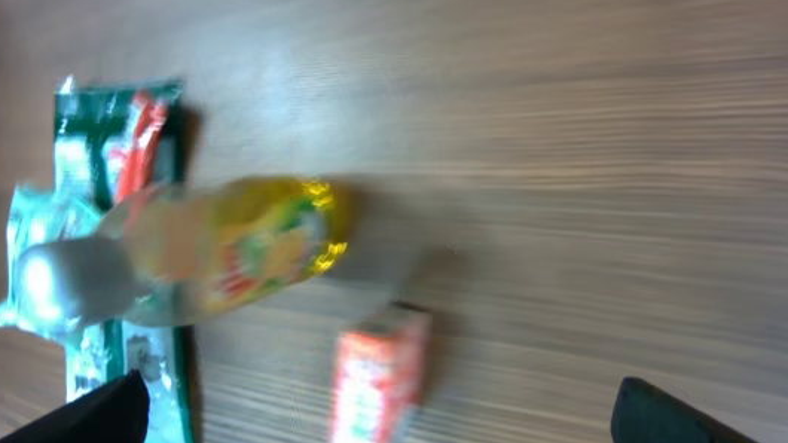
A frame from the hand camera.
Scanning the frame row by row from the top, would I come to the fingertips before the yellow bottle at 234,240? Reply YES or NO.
NO.

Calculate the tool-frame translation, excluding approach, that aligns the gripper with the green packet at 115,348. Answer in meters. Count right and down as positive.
[-0.211, 0.176]

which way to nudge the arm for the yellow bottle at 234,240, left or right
left

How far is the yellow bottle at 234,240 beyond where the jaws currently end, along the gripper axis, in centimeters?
11.1

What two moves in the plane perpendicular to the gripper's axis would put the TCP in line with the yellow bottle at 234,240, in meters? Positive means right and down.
[-0.063, 0.020]

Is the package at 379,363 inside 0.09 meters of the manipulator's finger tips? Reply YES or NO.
NO.

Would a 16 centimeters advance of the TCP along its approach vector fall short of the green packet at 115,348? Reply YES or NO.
YES.

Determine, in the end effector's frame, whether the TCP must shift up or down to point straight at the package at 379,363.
down

